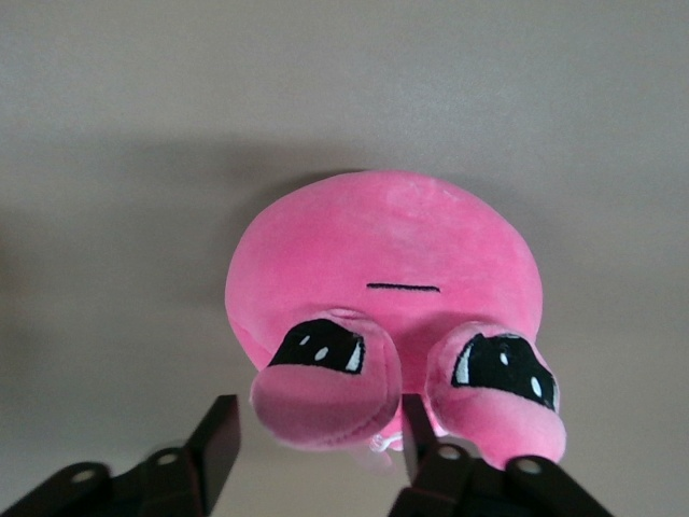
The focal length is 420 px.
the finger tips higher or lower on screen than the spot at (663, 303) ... Lower.
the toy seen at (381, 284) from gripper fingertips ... 2.6 in.
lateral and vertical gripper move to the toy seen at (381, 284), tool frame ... 1.1 in to the right, 1.7 in up.
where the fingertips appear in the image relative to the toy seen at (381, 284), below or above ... Below.
